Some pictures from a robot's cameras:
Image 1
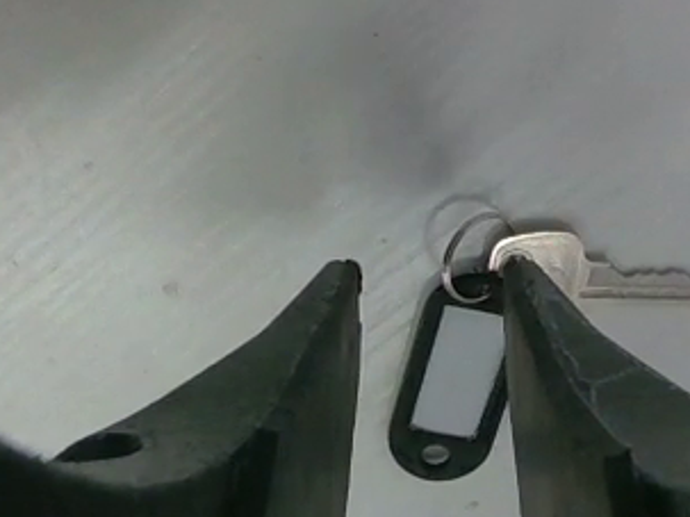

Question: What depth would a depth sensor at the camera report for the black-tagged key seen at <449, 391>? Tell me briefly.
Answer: Estimated at 18 centimeters.

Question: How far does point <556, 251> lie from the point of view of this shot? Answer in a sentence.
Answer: It's roughly 17 centimeters from the lens.

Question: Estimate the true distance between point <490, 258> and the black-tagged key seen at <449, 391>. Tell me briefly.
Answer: approx 3 centimeters

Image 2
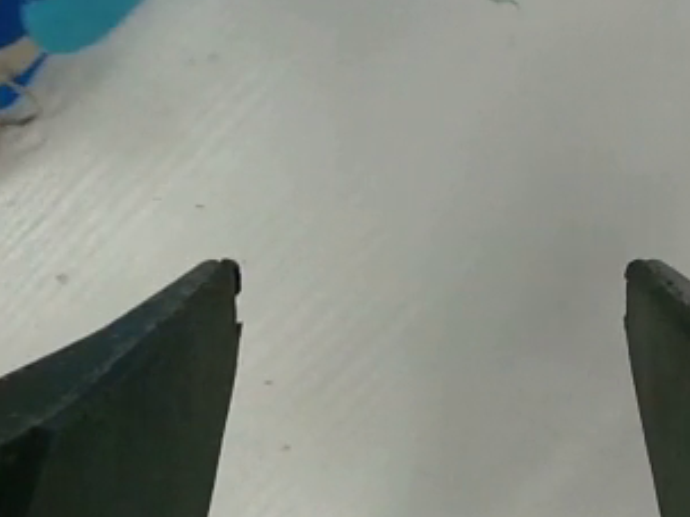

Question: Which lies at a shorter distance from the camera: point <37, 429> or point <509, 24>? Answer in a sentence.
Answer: Point <37, 429> is the nearer one.

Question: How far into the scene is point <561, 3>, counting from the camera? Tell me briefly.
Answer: 26 centimeters.

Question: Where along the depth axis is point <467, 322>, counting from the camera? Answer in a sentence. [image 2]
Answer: I'd say 27 centimeters.

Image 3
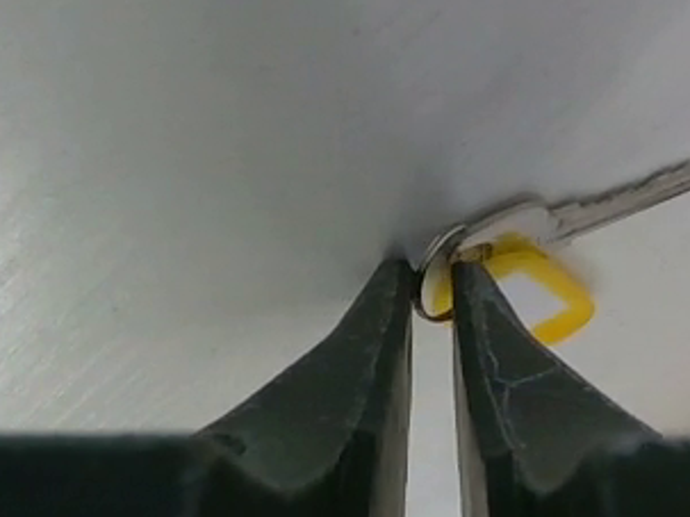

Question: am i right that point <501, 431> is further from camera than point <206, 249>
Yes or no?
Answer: No.

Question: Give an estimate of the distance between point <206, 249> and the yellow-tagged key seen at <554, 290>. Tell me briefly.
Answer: About 7 centimeters apart.

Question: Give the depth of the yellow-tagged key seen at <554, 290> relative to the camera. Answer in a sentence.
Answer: It's about 17 centimeters away.

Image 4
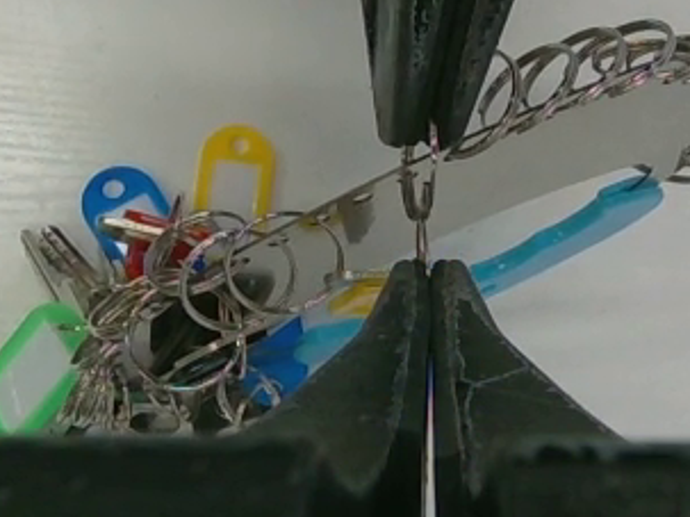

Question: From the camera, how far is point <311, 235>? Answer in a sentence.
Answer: Its depth is about 17 centimeters.

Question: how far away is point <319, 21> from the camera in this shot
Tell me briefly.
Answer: Maybe 29 centimeters.

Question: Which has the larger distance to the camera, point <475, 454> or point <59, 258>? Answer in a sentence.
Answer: Point <59, 258> is further.

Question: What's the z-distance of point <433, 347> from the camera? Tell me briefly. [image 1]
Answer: 18 centimeters, roughly.

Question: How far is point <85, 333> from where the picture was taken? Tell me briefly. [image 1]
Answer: Depth: 17 centimeters.

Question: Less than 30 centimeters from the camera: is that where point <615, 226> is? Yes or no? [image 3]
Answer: Yes.

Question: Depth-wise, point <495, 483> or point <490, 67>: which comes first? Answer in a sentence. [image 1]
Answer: Point <490, 67> is nearer.

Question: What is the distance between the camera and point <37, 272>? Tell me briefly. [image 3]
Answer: 12 centimeters or so.

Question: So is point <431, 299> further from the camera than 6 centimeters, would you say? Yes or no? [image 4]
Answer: Yes.

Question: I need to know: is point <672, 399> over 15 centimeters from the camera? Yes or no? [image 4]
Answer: Yes.

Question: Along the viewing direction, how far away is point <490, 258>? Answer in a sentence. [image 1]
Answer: It's roughly 17 centimeters from the lens.

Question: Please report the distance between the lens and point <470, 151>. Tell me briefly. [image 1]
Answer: Somewhere near 16 centimeters.

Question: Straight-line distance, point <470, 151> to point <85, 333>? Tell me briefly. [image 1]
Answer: Around 8 centimeters, point to point.

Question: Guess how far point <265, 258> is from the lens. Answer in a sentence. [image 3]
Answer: The camera is 13 centimeters from point <265, 258>.

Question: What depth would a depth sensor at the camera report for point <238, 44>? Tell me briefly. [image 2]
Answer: Estimated at 27 centimeters.

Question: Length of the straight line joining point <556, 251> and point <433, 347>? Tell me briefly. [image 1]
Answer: approx 3 centimeters

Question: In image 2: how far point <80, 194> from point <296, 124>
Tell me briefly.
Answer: About 7 centimeters, straight-line.

